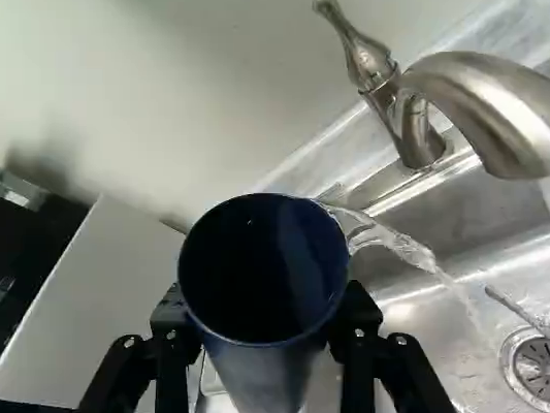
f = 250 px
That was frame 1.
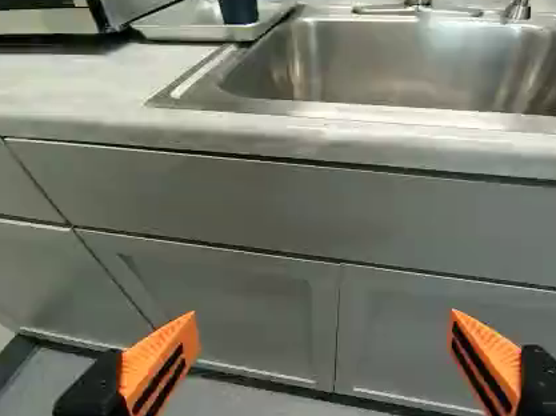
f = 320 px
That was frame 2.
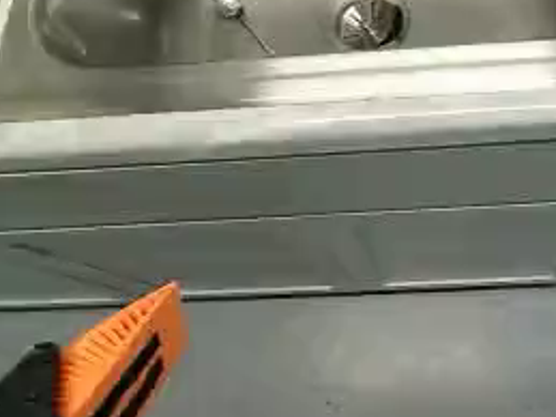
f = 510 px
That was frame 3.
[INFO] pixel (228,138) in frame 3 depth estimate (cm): 40.1
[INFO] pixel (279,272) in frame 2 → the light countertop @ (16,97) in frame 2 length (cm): 42.0
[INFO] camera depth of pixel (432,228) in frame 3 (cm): 60.8
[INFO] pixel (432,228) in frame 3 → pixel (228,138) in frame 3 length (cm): 31.5
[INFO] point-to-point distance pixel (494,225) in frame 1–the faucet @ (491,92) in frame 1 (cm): 34.7
